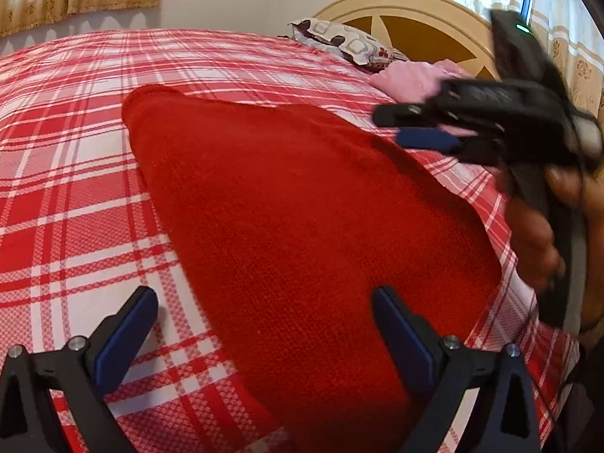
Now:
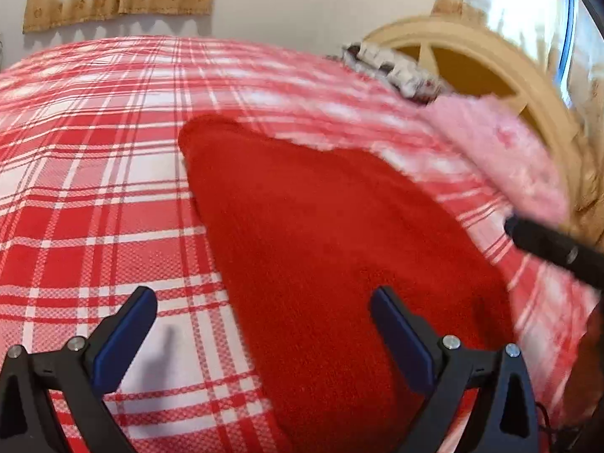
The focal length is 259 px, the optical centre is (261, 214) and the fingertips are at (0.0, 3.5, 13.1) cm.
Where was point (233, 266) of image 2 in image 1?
[183, 227]
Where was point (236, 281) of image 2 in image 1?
[187, 242]
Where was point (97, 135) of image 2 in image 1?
[47, 125]
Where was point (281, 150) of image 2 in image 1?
[224, 109]
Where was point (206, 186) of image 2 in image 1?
[148, 149]
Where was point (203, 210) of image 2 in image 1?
[147, 174]
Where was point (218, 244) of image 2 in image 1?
[165, 206]
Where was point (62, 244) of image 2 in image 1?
[15, 229]
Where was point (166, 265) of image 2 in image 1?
[114, 233]
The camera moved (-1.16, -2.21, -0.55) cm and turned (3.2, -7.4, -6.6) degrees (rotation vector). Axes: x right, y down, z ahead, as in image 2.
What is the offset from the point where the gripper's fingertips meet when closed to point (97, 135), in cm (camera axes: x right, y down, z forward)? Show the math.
Match in image 1: (47, 125)
Lens distortion: too large to triangulate
Depth by eye ≈ 23.3 cm
Right of the camera ≈ -18.0 cm
Down from the camera ≈ -8.7 cm
Offset = (right, down, depth) - fingertips = (-18.0, -8.7, 23.3) - (0.0, 3.5, 13.1) = (-18.0, -12.2, 10.2) cm
Between the fingers? no
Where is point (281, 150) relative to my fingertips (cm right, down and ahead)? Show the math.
Match in image 1: (224, 109)
Lens distortion: too large to triangulate
Depth by eye ≈ 24.0 cm
Right of the camera ≈ 1.9 cm
Down from the camera ≈ -6.1 cm
Offset = (right, down, depth) - fingertips = (1.9, -6.1, 24.0) - (0.0, 3.5, 13.1) = (1.9, -9.6, 10.9) cm
Between the fingers? no
